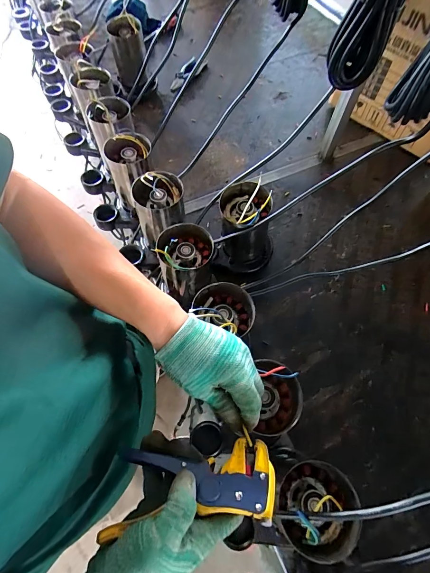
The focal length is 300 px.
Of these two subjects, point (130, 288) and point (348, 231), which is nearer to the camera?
point (130, 288)

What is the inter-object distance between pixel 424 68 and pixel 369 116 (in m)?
0.655

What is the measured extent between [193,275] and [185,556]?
1.316 ft

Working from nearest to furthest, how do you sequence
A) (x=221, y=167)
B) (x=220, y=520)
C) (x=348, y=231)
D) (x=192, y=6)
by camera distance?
(x=220, y=520) < (x=348, y=231) < (x=221, y=167) < (x=192, y=6)

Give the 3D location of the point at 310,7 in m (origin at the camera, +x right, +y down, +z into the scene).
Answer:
(0.375, -1.095, 1.191)

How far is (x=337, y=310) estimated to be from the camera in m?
0.627

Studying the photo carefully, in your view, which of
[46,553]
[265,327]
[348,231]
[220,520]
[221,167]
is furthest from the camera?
[221,167]

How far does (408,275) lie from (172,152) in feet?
2.145

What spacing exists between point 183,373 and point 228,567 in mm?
1135

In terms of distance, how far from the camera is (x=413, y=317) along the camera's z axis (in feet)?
2.036

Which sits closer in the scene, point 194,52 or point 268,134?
point 268,134

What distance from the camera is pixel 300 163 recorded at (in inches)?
32.75

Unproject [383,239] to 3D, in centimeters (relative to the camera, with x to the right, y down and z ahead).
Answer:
(37.7, -10.4, 67.9)

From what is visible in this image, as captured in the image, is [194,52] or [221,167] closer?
[221,167]

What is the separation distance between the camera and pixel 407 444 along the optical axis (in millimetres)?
514

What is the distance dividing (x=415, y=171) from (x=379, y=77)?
26.7cm

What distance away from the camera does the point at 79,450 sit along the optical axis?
26.1cm

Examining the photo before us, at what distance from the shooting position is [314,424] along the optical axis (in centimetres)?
52.3

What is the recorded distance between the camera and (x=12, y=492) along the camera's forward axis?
7.86 inches

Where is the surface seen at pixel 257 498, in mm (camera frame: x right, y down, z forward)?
(40, 200, 286)

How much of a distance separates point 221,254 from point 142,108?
0.571 metres

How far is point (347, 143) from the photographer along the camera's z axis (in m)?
0.857

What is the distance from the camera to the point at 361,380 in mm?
567
